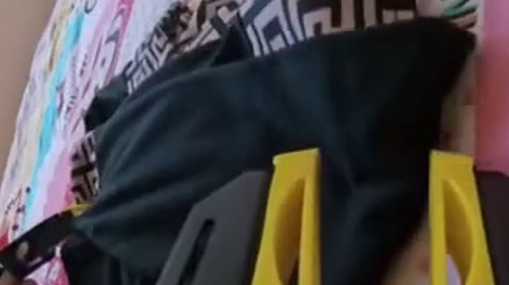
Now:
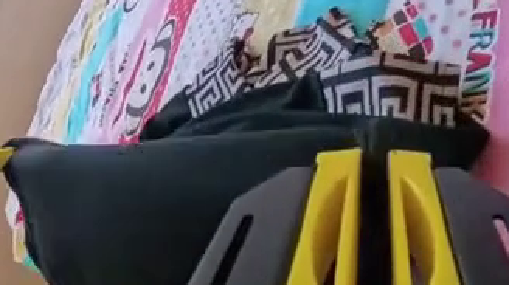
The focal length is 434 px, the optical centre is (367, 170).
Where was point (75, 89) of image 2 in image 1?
[45, 102]
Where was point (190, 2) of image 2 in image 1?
out of view
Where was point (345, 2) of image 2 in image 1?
out of view
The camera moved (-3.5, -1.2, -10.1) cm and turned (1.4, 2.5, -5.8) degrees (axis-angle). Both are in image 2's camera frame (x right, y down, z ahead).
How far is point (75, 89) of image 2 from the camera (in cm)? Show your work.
Match in image 1: (45, 102)
Lens distortion: too large to triangulate
Estimated depth: about 80.6 cm
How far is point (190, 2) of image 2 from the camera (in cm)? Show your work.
Match in image 1: out of view, so can't triangulate
Estimated depth: about 59.3 cm
